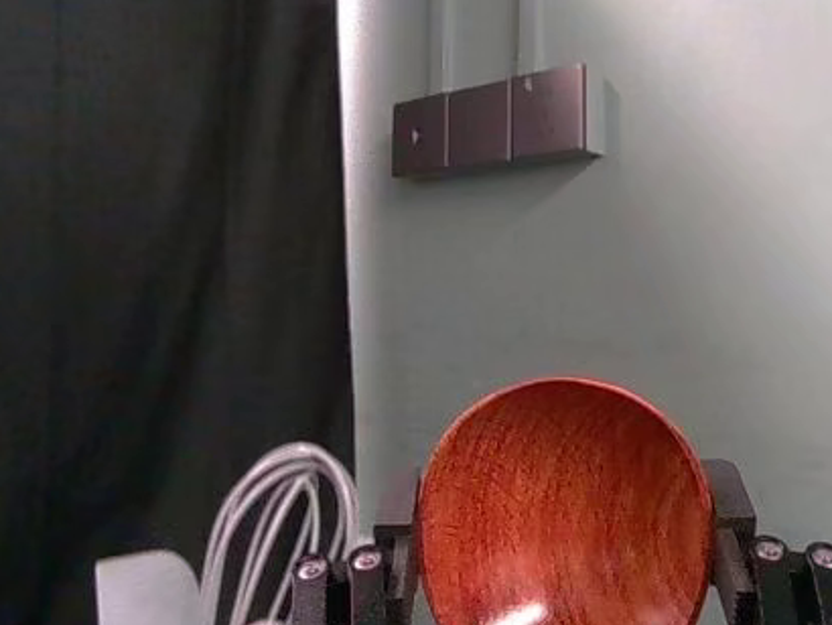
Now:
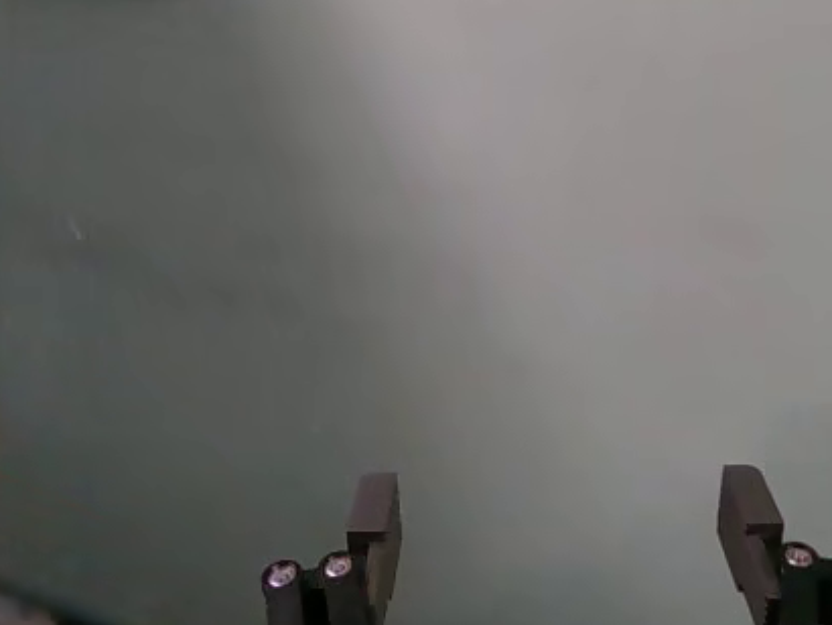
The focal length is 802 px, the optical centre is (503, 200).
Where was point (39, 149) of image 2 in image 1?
[442, 359]
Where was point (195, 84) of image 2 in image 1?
[589, 276]
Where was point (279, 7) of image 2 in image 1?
[667, 184]
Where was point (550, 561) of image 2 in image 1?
out of view
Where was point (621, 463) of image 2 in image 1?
out of view
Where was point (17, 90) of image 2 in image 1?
[417, 304]
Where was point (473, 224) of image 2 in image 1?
out of view
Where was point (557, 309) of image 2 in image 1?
out of view
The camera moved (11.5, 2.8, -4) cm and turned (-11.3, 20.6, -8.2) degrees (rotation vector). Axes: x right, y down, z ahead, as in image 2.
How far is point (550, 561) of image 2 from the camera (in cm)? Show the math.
Match in image 1: out of view, so can't triangulate
Estimated depth ~ 71.5 cm
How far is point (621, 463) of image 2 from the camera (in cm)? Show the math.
Match in image 1: out of view, so can't triangulate
Estimated depth ~ 69.5 cm
